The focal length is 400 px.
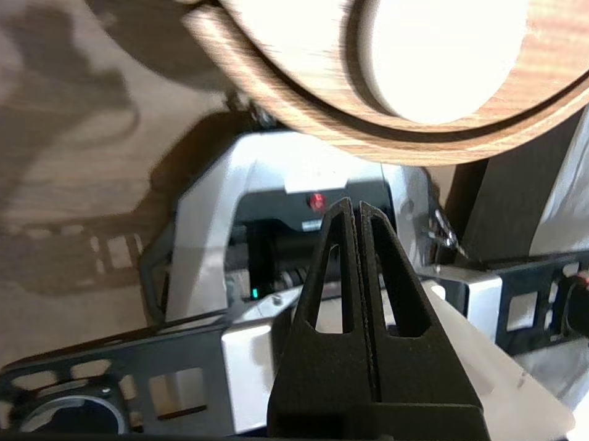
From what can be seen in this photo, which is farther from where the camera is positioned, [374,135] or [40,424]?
[40,424]

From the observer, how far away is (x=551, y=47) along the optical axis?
0.260 meters

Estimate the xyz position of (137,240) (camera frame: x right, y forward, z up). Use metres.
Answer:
(-0.369, 0.969, -0.047)

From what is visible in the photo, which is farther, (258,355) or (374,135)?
(258,355)

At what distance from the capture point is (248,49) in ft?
0.754

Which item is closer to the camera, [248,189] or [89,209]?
[248,189]

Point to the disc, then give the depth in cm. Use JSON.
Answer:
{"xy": [442, 54], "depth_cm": 20.6}

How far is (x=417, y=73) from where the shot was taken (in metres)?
0.211

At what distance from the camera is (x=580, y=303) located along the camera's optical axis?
518 millimetres

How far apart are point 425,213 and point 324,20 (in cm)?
59.8

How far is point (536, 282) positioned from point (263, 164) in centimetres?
43.9

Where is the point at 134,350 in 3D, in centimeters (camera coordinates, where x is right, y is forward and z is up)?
(-16.6, 42.4, -13.6)

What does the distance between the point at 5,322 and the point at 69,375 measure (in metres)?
0.731

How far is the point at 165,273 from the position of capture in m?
0.729

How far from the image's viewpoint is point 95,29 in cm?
77.2

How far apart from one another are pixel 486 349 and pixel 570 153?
1.319 ft

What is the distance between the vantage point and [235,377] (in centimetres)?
45.3

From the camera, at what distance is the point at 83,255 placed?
955mm
